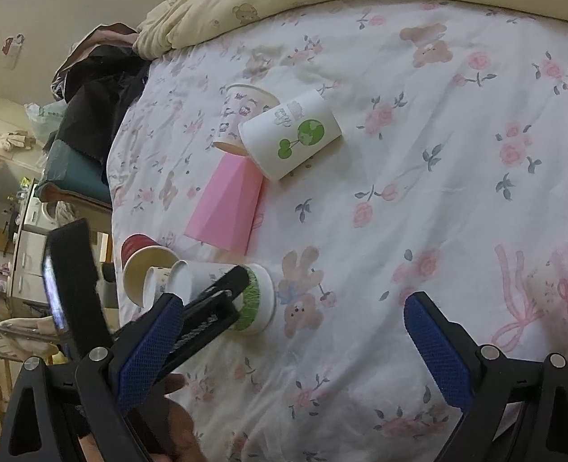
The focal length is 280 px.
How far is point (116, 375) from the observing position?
0.062 m

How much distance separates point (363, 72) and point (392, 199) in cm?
14.1

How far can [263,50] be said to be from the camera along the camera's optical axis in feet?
1.183

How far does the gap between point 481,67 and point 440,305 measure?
197 mm

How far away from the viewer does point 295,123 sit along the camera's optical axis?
0.228 m

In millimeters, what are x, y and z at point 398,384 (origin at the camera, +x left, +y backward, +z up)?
(-78, -158, -108)

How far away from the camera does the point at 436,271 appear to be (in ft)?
0.546

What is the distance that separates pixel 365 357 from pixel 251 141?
19.9 centimetres

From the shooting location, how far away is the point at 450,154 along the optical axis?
17.4 centimetres

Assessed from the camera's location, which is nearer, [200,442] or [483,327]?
[483,327]

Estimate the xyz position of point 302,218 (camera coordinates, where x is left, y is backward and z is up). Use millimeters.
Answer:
(-17, -260, 11)

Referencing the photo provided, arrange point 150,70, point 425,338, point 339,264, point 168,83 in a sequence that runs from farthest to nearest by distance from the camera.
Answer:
point 150,70 > point 168,83 > point 339,264 > point 425,338

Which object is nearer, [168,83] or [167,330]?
[167,330]

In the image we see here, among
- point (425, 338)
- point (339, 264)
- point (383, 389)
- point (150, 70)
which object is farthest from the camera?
point (150, 70)

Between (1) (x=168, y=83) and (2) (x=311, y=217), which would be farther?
(1) (x=168, y=83)

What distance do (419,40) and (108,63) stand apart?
1.208m

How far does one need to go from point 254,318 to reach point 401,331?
12.7cm

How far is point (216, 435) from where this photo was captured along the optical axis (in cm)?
24.4

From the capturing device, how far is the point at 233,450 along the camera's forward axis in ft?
0.726

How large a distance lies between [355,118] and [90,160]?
0.720 m

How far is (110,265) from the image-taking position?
1.450 metres

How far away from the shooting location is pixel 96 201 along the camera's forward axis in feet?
1.983

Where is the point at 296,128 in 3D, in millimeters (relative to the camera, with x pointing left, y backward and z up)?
(-11, -229, 88)
